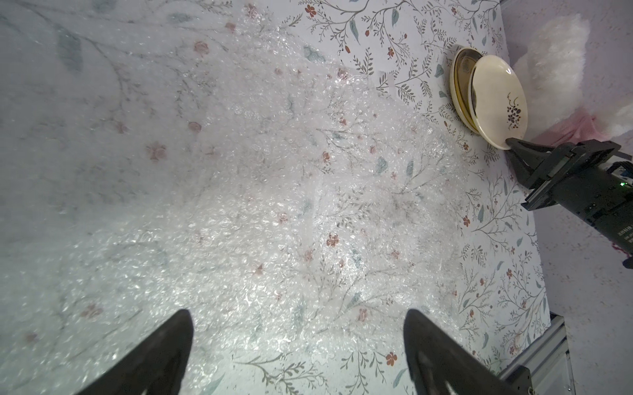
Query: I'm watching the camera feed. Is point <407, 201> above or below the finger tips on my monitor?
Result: above
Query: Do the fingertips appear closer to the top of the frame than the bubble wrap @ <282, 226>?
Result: no
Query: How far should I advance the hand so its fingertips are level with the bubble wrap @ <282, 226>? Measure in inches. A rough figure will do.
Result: 5
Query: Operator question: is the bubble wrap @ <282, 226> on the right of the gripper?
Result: no
